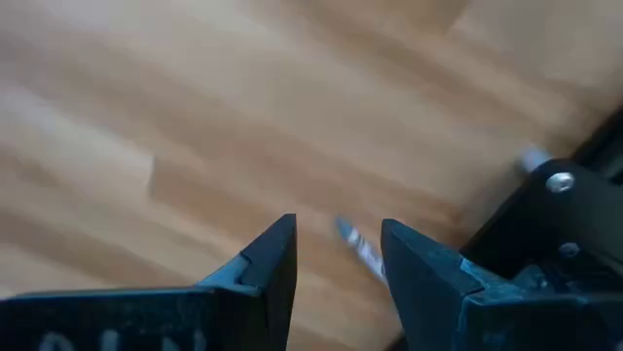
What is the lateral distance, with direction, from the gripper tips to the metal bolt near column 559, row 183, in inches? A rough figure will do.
Right: 4 in.
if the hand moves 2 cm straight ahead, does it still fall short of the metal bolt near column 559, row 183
Yep.
